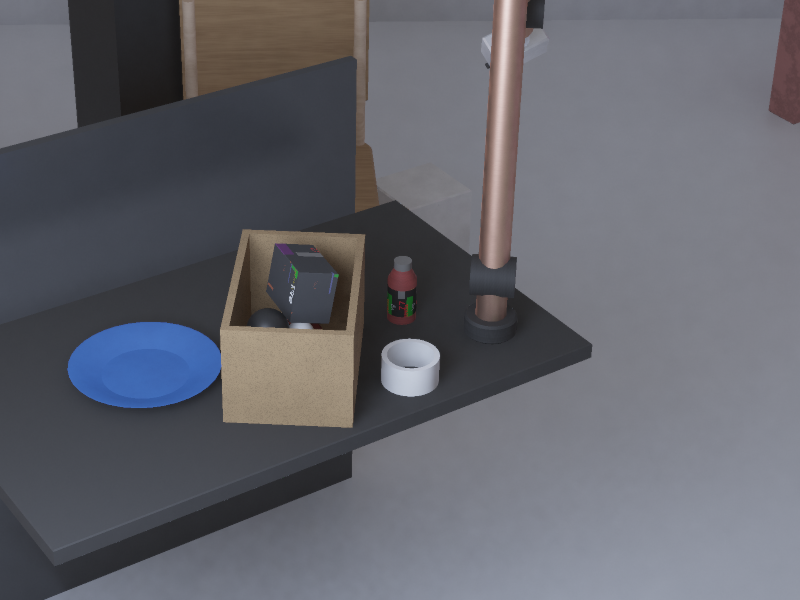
**At what distance from the camera does the bottle at <402, 292> appear? (in feet)**
Approx. 10.1 ft.

**Check: the plate at <144, 364> nearer than 14 ft to camera? Answer yes or no.**
Yes.

**What's the distance between point <435, 365> and point <506, 33>? (in feet)**
Approx. 1.7 ft.

